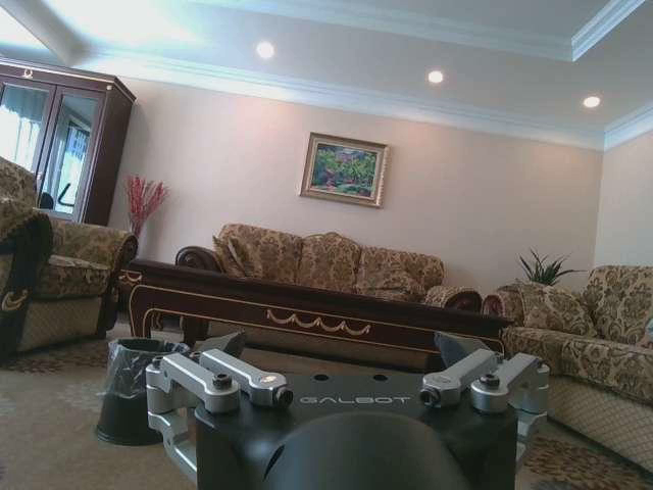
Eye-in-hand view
Q1. Estimate the camera's range to point (289,66). Answer in a sentence.
A1. Point (289,66) sits about 3.72 m away.

Q2. Estimate the camera's range to point (214,261). Answer in a sentence.
A2. Point (214,261) sits about 2.93 m away.

Q3. Estimate the camera's range to point (578,311). Answer in a sentence.
A3. Point (578,311) sits about 2.40 m away.

Q4. Estimate the camera's range to point (114,356). Answer in a sentence.
A4. Point (114,356) sits about 1.13 m away.

Q5. Estimate the camera's range to point (528,64). Answer in a sentence.
A5. Point (528,64) sits about 3.15 m away.

Q6. Estimate the camera's range to point (35,467). Answer in a sentence.
A6. Point (35,467) sits about 0.93 m away.

Q7. What's the range from the camera to point (54,162)? Tell me briefly.
A7. Approximately 3.48 m.

Q8. Report the point-to-point distance between point (214,261) and point (528,64). Tell me briefly.
A8. About 2.89 m.

